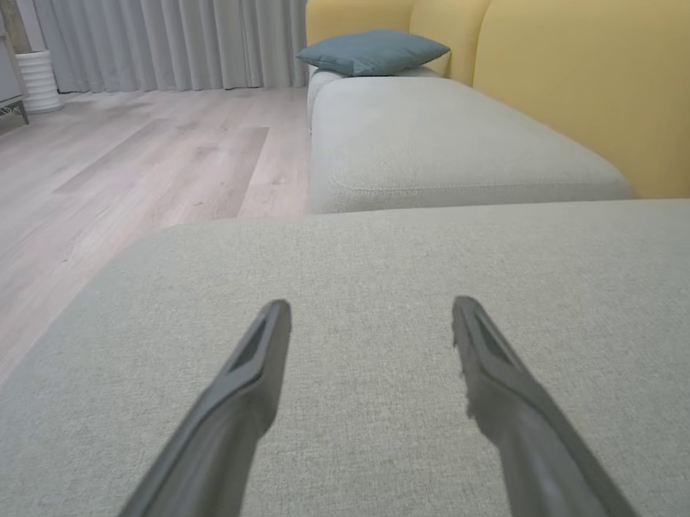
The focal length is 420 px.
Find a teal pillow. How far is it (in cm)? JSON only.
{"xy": [374, 53], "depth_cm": 160.1}
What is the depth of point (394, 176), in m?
0.686
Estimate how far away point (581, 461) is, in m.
0.061
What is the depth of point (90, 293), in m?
0.385
